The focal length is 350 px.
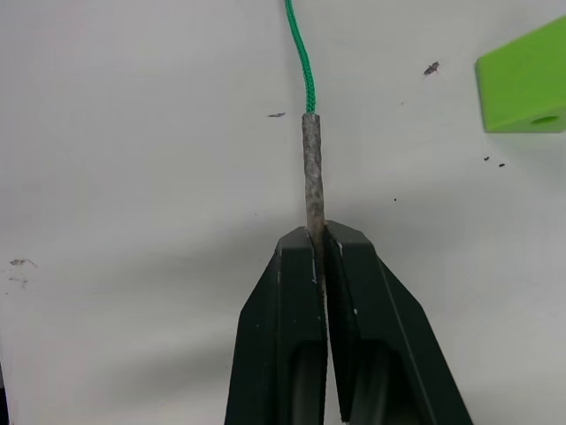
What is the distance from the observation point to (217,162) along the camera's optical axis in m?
0.116

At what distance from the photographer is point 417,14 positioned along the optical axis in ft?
0.429

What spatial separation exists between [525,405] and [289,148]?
10.9 centimetres

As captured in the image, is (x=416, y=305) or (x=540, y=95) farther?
(x=540, y=95)

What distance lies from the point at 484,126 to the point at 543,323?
0.228 ft

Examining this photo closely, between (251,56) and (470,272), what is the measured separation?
0.345 ft

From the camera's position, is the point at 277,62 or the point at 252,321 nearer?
the point at 252,321

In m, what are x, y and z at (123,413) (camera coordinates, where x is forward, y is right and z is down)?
(0.101, -0.047, 0.060)

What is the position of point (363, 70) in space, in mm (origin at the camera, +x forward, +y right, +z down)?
(124, 29, -50)

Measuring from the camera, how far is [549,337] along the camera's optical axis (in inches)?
4.32

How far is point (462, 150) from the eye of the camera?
122mm

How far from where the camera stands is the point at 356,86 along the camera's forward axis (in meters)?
0.123

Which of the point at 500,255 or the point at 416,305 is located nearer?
the point at 416,305

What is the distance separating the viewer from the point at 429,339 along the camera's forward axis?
63 millimetres

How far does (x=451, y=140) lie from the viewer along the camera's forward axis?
12.3 cm

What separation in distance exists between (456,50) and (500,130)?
35 mm

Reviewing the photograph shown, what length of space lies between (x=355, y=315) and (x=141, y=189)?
0.083m

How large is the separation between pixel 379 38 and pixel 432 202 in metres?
0.063

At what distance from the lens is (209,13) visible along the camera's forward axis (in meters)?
0.125

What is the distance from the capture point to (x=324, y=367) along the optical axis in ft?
0.206

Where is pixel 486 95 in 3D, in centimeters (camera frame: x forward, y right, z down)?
(12.2, 7.3, -4.1)
